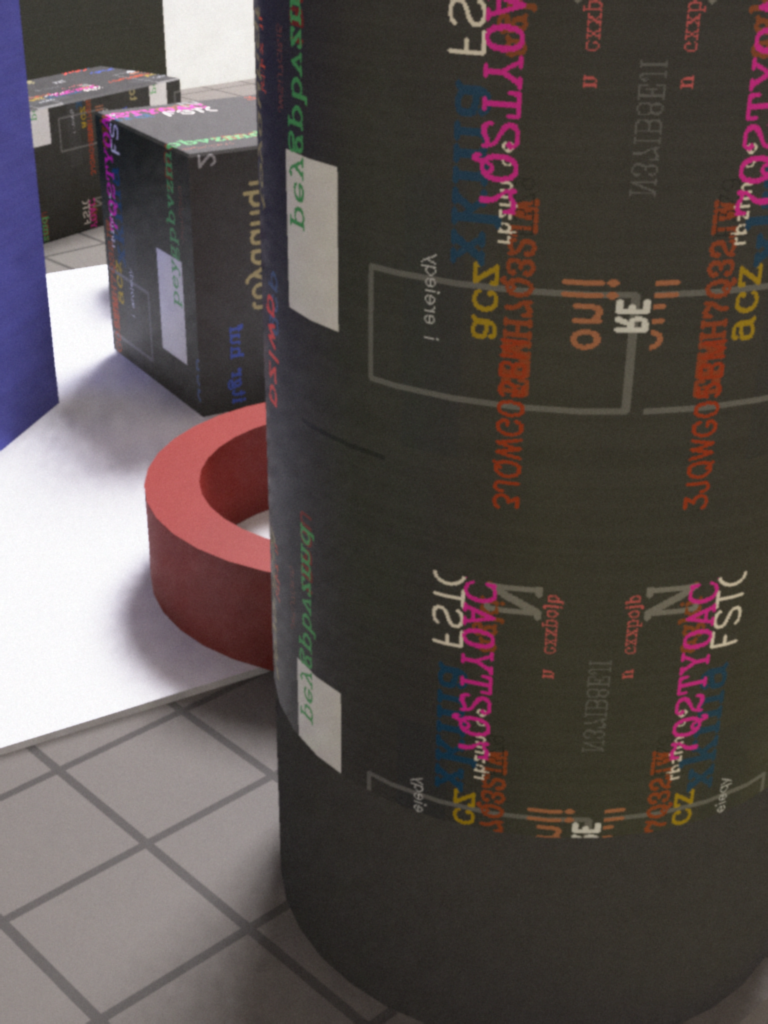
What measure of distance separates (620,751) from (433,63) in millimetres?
92

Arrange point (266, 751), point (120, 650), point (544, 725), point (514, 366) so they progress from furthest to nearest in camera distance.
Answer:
point (120, 650) > point (266, 751) > point (544, 725) > point (514, 366)

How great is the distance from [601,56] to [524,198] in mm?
17

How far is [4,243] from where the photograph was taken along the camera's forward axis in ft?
1.29

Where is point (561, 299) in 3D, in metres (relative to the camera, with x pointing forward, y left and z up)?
(0.165, -0.020, 0.024)

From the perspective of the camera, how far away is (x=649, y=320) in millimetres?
166

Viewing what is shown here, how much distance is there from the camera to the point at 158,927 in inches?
9.45

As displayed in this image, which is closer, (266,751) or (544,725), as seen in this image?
(544,725)

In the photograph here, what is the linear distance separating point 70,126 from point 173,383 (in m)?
0.20

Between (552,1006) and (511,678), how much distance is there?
0.190 feet

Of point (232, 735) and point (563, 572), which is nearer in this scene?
point (563, 572)

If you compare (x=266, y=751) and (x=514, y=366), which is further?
(x=266, y=751)

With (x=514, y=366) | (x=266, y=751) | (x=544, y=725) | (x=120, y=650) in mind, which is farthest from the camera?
(x=120, y=650)

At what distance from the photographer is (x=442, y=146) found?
0.531ft

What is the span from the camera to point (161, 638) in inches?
12.49

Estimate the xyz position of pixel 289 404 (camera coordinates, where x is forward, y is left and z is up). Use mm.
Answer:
(197, 13, 15)

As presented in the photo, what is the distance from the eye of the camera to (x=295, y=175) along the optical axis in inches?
7.08

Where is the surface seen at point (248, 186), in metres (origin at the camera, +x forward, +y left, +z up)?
(0.405, 0.038, 0.091)

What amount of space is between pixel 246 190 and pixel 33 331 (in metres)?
0.07

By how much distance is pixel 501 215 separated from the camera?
0.16 m

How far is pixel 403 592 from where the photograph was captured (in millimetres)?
190

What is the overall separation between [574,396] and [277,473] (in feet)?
0.18

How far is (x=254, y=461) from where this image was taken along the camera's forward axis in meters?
0.36
